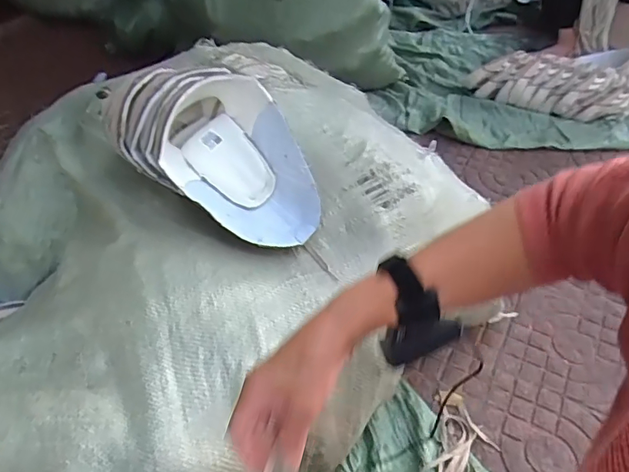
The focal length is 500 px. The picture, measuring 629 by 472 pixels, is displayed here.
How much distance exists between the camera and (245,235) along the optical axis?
65.0cm

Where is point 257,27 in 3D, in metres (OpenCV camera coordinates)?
(-0.152, -0.553, 1.314)

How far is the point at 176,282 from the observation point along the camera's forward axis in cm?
60.5

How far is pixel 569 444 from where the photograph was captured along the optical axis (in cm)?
84.0

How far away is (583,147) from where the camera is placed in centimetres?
145.0

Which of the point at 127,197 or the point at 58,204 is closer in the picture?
the point at 127,197

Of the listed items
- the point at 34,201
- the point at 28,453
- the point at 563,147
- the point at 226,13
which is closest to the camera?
the point at 28,453

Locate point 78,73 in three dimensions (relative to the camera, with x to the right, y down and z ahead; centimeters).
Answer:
(-81.2, -55.8, 170.1)

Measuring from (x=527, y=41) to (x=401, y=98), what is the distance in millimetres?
566

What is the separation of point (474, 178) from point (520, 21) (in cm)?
89.9

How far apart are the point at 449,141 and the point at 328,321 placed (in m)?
1.183

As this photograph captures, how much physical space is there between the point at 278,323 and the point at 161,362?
14.3cm

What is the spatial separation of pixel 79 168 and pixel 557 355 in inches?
36.25

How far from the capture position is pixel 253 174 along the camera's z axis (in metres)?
0.667

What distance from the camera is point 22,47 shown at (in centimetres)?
172.7

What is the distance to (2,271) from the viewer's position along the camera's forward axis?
3.064 feet

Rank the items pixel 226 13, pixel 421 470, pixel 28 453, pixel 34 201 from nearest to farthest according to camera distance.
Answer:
pixel 28 453, pixel 421 470, pixel 34 201, pixel 226 13

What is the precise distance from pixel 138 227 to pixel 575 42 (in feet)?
5.503

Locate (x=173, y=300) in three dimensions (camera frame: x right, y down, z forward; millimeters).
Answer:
(-168, 77, 591)

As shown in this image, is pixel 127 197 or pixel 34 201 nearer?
pixel 127 197

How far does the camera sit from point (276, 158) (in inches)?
25.86

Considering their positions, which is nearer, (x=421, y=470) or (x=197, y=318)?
(x=197, y=318)

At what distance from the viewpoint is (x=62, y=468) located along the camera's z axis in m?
0.473
